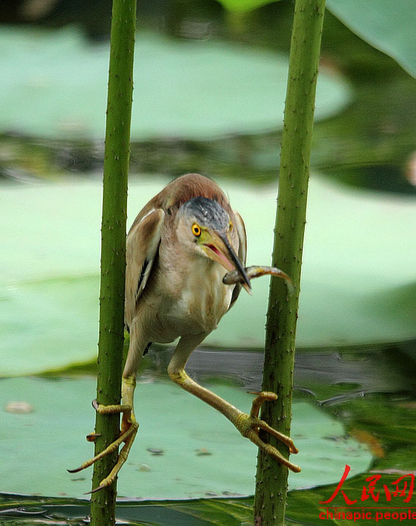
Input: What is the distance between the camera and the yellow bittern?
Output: It's about 0.675 meters away.
